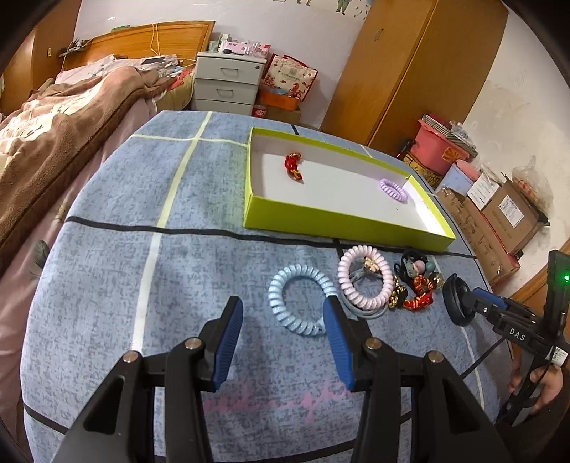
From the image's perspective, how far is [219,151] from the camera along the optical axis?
0.25 m

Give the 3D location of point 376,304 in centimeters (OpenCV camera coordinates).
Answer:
(7.5, 4.7, 15.7)

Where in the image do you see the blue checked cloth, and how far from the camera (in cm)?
[118, 199], 15.8 cm

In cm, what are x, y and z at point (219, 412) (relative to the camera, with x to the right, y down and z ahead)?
(-3.4, 9.2, 9.1)

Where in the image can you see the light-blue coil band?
(299, 303)

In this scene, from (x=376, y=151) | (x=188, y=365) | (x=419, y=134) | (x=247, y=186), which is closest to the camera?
(x=188, y=365)

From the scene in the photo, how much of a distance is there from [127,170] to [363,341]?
0.26 meters

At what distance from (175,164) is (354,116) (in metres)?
1.30

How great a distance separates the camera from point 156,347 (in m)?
0.10

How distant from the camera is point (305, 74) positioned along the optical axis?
120.4cm

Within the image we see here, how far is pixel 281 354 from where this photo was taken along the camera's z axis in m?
0.12

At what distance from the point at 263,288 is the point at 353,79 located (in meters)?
1.61

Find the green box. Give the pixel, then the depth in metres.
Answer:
[341,222], 0.185 metres

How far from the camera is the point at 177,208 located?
0.17m

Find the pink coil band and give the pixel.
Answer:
(363,278)

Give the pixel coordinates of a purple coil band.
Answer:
(392,188)

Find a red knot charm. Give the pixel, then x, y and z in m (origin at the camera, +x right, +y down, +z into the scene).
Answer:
(293, 165), at (0.014, -0.095, 0.250)

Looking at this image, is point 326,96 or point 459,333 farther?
point 326,96

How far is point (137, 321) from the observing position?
107 millimetres

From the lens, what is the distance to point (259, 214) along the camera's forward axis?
170 mm

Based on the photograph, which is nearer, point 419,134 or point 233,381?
point 233,381

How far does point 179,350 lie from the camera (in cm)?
6.9

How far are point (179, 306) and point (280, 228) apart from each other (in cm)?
10.2
